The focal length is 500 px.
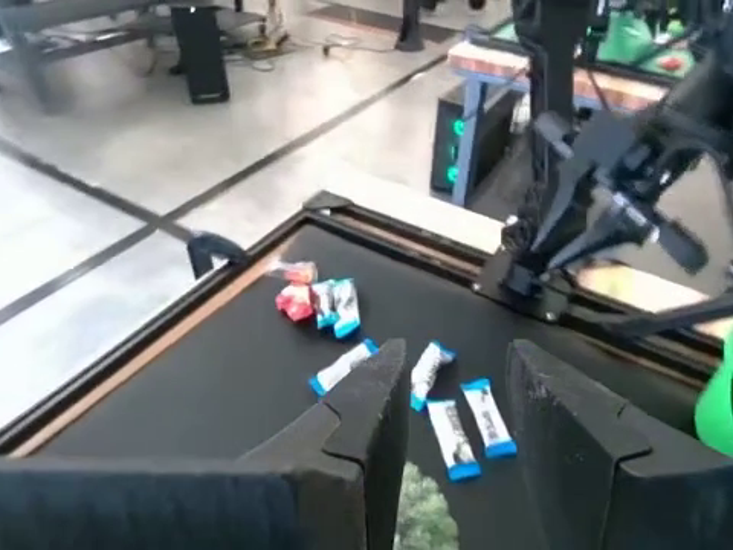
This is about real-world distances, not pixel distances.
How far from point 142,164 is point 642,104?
2.46 metres

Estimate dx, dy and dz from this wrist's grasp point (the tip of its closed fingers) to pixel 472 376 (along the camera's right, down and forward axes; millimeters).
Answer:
(107, 103, 479)

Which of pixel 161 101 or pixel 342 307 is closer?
pixel 342 307

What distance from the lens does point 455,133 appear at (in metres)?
2.25

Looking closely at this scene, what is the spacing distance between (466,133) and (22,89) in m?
3.23

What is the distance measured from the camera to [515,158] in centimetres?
239.9

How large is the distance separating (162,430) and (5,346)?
1617mm

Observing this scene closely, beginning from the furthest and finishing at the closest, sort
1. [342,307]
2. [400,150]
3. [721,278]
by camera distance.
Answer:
[400,150], [721,278], [342,307]

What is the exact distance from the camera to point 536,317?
0.65 meters

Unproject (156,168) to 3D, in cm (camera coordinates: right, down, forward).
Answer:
(-110.5, -56.3, 274.7)

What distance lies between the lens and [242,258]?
2.412 feet

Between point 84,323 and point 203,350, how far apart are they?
1497 millimetres

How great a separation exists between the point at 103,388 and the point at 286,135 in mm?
2664

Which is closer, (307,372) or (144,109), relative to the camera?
(307,372)

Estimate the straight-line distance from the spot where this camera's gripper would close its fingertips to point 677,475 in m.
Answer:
0.06

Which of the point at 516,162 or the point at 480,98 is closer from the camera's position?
the point at 480,98

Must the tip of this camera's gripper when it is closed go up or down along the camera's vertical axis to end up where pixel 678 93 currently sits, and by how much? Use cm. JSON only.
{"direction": "up", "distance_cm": 15.9}

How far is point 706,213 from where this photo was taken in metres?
2.39

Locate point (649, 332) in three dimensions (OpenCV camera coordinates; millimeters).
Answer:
(357, 72, 587)

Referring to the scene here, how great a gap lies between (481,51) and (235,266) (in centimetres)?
125.9

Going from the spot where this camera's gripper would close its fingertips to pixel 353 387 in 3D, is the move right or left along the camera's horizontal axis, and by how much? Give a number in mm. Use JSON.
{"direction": "left", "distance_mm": 24}

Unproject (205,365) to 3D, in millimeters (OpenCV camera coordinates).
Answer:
(-191, 109, 613)

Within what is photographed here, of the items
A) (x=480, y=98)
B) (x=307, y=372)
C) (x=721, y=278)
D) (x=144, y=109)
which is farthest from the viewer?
(x=144, y=109)

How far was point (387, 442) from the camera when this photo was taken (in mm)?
71

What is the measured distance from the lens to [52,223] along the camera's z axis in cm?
236.6

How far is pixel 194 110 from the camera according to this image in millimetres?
3301

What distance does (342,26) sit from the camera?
466.1 cm
